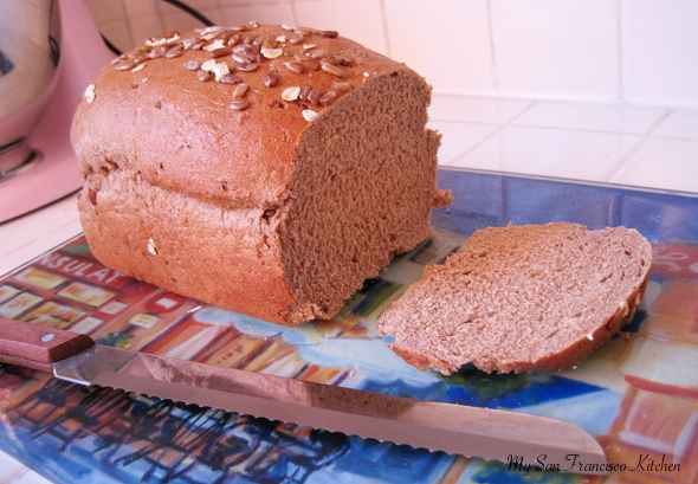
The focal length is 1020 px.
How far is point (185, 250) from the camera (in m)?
0.488
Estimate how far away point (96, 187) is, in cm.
52.4
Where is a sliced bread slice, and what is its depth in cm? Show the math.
Position in the image: (522, 298)
Opposite edges: (385, 334), (650, 263)
Size in the image = sqrt((650 - 385)**2 + (334 - 263)**2) = 274 px
Real size ~ 12.0 cm
Distance from the camera = focal length * real size / size in the image = 1020 * 12.0 / 274 = 44.7 cm
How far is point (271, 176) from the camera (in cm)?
43.7
